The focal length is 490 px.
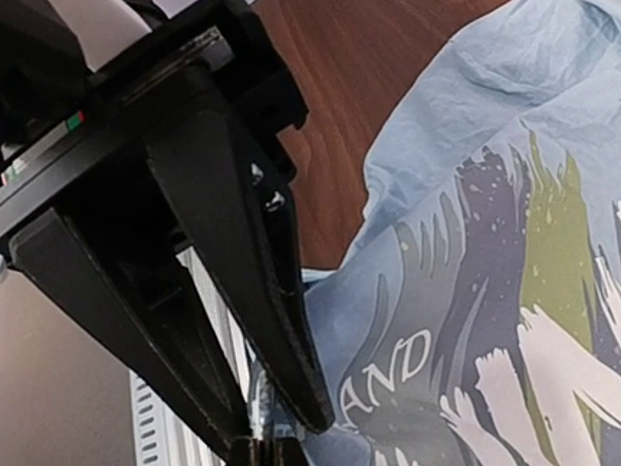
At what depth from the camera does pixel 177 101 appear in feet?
0.34

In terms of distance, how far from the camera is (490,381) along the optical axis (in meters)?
0.23

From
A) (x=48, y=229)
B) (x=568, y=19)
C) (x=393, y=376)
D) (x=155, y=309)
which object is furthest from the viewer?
(x=568, y=19)

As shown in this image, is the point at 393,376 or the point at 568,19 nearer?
the point at 393,376

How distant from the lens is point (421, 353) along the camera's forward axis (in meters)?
0.26

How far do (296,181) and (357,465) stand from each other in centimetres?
22.2

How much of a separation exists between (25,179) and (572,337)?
245 millimetres

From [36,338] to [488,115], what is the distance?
54.5 cm

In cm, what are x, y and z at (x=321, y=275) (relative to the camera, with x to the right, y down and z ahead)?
(0.7, 2.8, 32.8)

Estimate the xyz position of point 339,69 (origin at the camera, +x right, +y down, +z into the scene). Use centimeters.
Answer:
(2.8, -14.4, 41.8)

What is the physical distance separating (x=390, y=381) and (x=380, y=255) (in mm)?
78

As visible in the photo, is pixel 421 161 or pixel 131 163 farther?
pixel 421 161

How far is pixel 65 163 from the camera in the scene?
0.348 ft

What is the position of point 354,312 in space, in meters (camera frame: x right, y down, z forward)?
(0.026, 0.048, 0.289)

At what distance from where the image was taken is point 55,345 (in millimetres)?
493

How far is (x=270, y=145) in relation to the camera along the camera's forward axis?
0.15 m

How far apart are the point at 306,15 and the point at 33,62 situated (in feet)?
1.54

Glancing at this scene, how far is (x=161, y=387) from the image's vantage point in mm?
106

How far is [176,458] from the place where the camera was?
0.33m

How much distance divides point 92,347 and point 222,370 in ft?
1.27

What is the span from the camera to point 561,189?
0.25 meters

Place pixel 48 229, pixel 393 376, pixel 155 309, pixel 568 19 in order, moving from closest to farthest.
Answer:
pixel 48 229 < pixel 155 309 < pixel 393 376 < pixel 568 19
